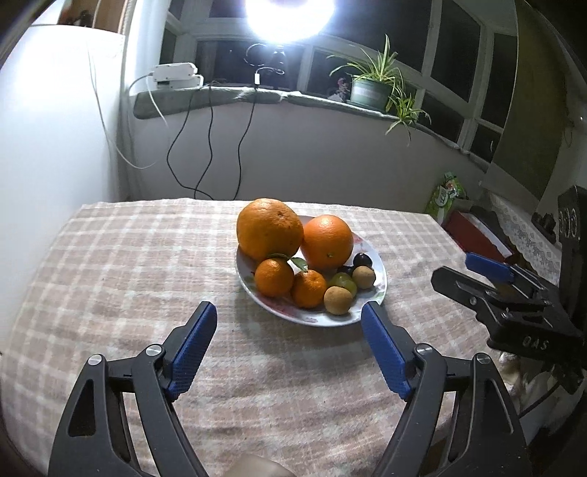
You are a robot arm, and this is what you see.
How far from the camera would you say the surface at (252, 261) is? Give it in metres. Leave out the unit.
0.248
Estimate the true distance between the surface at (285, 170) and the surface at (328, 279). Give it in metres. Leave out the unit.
0.483
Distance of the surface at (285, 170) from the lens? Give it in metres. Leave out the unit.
0.659
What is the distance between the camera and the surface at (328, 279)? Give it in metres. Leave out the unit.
0.258
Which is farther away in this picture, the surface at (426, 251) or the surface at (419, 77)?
surface at (419, 77)
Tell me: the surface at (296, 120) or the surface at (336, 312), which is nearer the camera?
surface at (336, 312)
